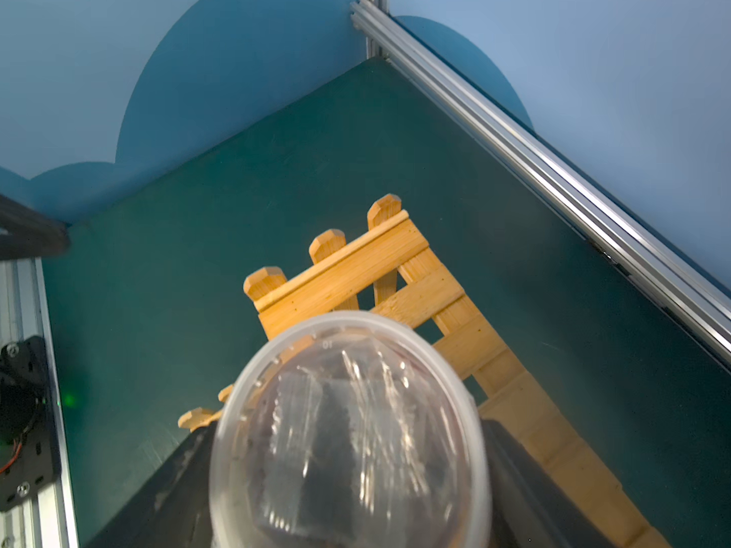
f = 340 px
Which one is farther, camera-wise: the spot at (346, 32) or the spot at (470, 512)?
The spot at (346, 32) sits farther back.
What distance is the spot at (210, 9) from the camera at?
Depth: 47.6 cm.
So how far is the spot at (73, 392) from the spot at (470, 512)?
Somewhere around 57.1 cm.
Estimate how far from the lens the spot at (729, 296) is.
Roughly 39.9 cm.
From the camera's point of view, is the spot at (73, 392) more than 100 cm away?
no
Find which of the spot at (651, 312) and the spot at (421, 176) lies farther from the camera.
The spot at (421, 176).
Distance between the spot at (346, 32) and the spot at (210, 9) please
Straight line: 24.9 cm.
